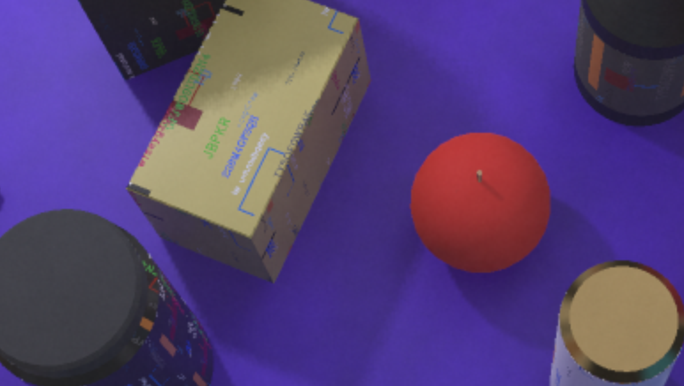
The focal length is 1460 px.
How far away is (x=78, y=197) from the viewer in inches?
31.04

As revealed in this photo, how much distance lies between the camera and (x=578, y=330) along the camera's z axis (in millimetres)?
599

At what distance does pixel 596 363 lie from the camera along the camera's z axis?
0.594 metres

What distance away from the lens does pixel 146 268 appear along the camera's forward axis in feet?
2.058

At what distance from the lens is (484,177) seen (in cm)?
70.0

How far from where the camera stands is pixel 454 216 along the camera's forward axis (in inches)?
27.56

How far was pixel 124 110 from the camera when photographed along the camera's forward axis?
0.803 metres
